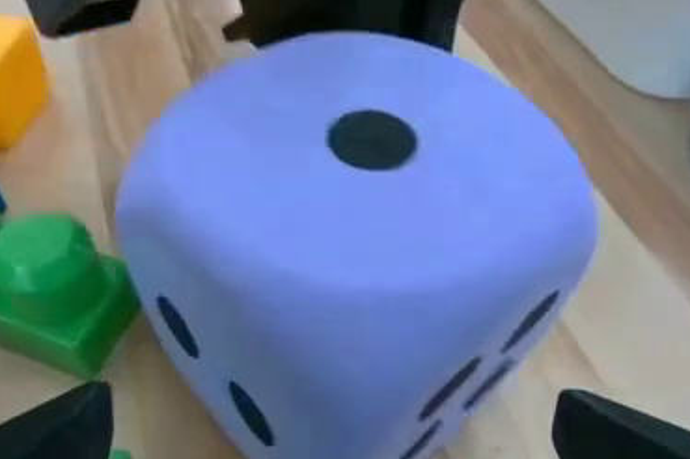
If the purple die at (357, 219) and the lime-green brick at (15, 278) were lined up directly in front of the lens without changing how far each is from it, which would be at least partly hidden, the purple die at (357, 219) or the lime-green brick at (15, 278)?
the lime-green brick

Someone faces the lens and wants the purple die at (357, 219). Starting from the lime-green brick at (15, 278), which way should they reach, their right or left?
left

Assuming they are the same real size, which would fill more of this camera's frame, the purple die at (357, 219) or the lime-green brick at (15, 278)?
the purple die

